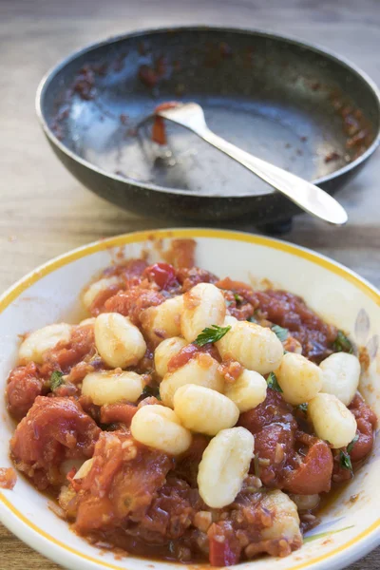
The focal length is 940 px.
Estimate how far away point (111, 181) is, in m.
0.518
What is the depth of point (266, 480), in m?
0.398
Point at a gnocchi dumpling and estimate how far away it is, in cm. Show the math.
Position in the image: (225, 466)
Edge pixels: (209, 505), (240, 427)
Size in the image = sqrt((240 - 209)**2 + (505 - 427)**2) = 84 px
Real size ~ 3.4 cm
Depth = focal length * real size / size in the image = 940 * 3.4 / 84 = 38.0 cm
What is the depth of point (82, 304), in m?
0.493
